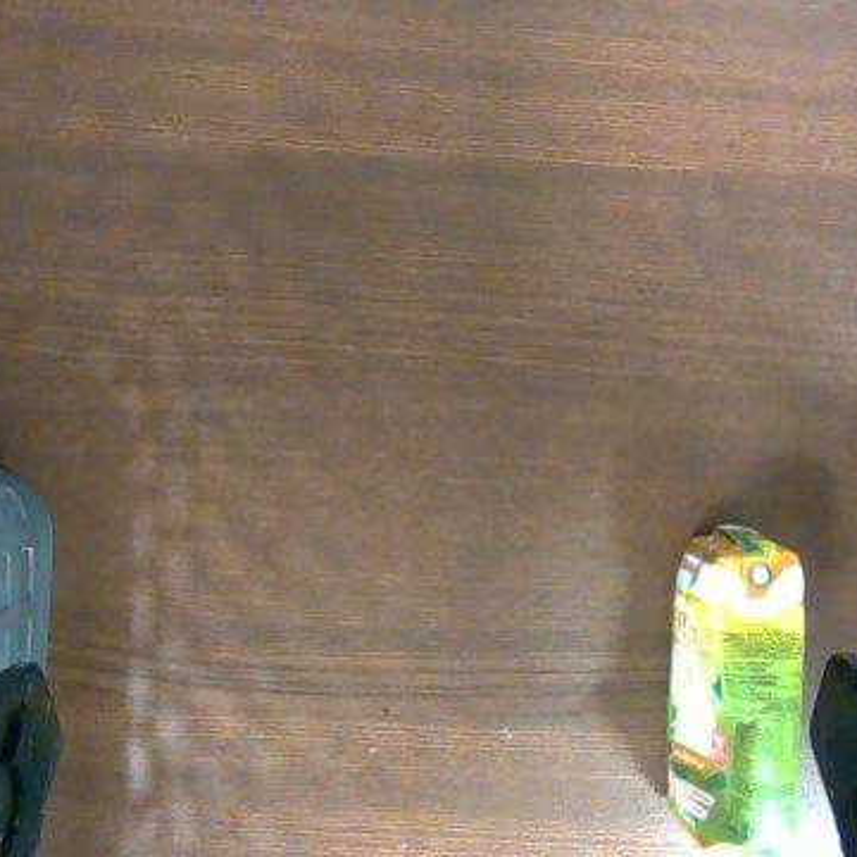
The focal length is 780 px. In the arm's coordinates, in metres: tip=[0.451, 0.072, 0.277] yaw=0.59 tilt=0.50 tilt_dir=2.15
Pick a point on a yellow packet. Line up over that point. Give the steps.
Yellow packet: at (736, 655)
Going straight down, the gripper lands at: (438, 525)
Gap right in the picture ≈ 0.126 m
Gap up in the picture ≈ -0.051 m
Picture right, in the arm's axes = (cos(yaw), sin(yaw)) = (cos(0.59), sin(0.59)) = (0.831, 0.556)
Picture up, in the arm's axes = (-sin(yaw), cos(yaw)) = (-0.556, 0.831)
Move = gap right × picture right + gap up × picture up = 0.126 × (0.831, 0.556) + (-0.051) × (-0.556, 0.831) = (0.133, 0.028) m
Target = tip + move = (0.451, 0.072) + (0.133, 0.028) = (0.584, 0.100) m
Length of the move = √(0.133² + 0.028²) = 0.136 m
Already lined up (within 0.02 m)? 0.136 ≥ 0.02, so no
